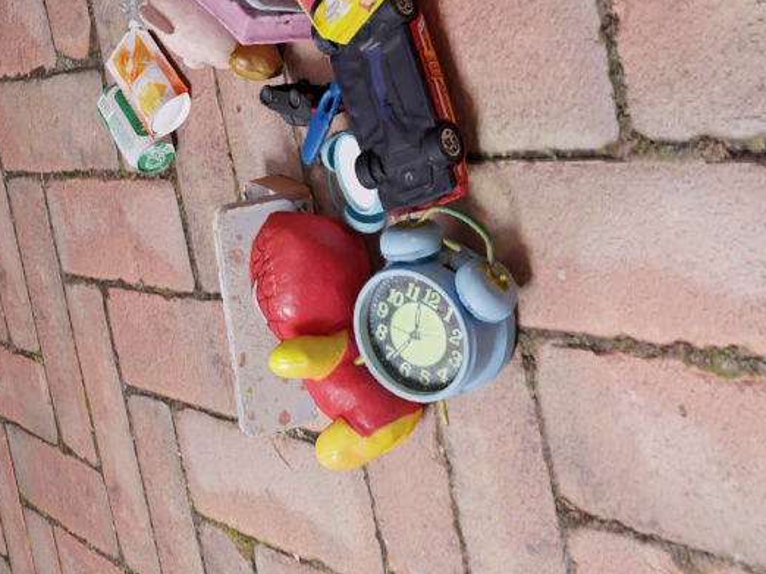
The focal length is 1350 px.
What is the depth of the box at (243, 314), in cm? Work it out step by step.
Edges: (262, 191), (271, 435)
Physical size: about 22.1 cm
Size in pixels = sqrt((271 - 262)^2 + (435 - 191)^2) = 244 px
Distance from the camera = focal length * physical size / size in pixels = 1350 * 22.1 / 244 = 122.3 cm
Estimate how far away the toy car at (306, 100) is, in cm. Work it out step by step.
Edges: (263, 105), (341, 94)
Physical size: about 6.6 cm
Size in pixels = sqrt((341 - 263)^2 + (105 - 94)^2) = 79 px
Distance from the camera = focal length * physical size / size in pixels = 1350 * 6.6 / 79 = 112.8 cm
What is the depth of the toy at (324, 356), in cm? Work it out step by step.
Edges: (282, 211), (372, 461)
Physical size: about 21.7 cm
Size in pixels = sqrt((372 - 282)^2 + (461 - 211)^2) = 266 px
Distance from the camera = focal length * physical size / size in pixels = 1350 * 21.7 / 266 = 110.1 cm
